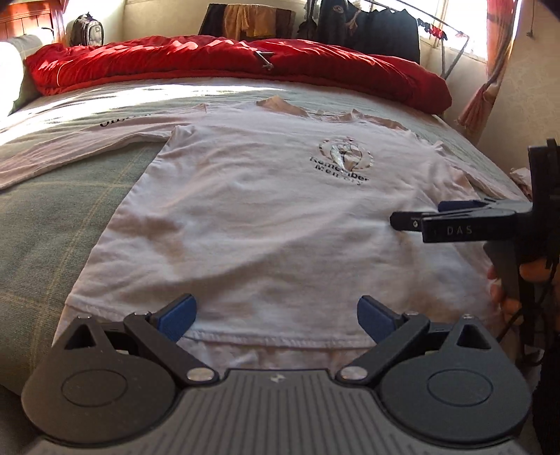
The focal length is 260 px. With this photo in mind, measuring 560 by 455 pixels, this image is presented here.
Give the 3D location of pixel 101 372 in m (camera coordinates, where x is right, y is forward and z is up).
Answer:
(-0.049, 0.052, -0.038)

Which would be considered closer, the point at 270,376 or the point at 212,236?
the point at 270,376

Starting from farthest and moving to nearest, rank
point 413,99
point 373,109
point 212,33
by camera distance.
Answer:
1. point 212,33
2. point 413,99
3. point 373,109

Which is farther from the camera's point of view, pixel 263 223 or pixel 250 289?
pixel 263 223

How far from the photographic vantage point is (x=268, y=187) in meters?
0.250

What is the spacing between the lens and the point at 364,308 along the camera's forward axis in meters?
0.125

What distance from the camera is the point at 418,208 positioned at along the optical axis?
26.5cm

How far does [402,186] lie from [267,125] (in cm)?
21.5

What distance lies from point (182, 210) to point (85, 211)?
0.097m

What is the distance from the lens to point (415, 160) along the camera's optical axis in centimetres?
36.5

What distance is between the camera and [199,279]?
16.0cm

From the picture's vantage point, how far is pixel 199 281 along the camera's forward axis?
0.523 ft

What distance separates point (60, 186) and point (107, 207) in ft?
0.303

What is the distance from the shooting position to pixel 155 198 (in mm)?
212

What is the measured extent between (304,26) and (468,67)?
4.863 ft

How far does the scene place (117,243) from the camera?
165mm

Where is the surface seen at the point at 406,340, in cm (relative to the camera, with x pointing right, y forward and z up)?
(4.3, 7.3, -3.4)

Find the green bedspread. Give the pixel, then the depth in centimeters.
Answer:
[70, 209], 18.6 centimeters
